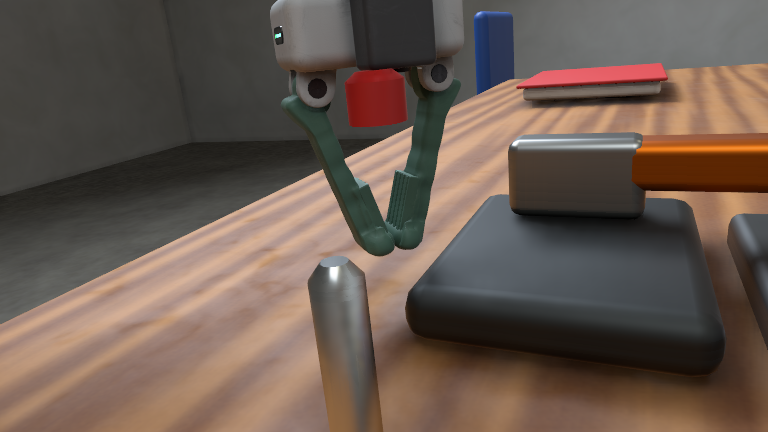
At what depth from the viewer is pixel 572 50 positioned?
4356 millimetres

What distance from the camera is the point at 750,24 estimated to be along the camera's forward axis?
383.8cm

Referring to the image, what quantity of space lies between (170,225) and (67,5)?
3040mm

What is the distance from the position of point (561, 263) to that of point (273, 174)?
404.8 centimetres

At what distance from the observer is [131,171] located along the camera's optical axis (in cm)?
490.4

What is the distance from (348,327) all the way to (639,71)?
1106 millimetres

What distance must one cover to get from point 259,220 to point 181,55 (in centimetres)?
610.5

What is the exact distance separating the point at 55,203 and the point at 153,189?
26.84 inches

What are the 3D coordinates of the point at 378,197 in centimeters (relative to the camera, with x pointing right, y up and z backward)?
(-0.5, 1.8, -53.9)

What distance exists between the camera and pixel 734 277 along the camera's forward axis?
308 mm

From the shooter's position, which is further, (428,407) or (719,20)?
(719,20)

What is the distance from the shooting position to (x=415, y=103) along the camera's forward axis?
5036 mm

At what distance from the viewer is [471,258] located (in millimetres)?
294

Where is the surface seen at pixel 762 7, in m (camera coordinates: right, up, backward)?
(2.630, 1.449, -3.781)

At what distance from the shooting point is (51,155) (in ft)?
15.697

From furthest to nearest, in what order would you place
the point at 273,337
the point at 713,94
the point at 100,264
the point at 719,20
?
the point at 719,20
the point at 100,264
the point at 713,94
the point at 273,337

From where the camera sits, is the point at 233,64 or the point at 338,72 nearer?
the point at 338,72

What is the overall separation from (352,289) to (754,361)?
0.195 metres

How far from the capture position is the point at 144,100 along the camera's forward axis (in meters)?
5.664

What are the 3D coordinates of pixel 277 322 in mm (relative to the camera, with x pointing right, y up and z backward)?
(-61, -61, -309)

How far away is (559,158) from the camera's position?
1.068ft

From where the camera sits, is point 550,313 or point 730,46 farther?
point 730,46

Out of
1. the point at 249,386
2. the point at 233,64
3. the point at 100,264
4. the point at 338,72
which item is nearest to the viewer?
the point at 249,386
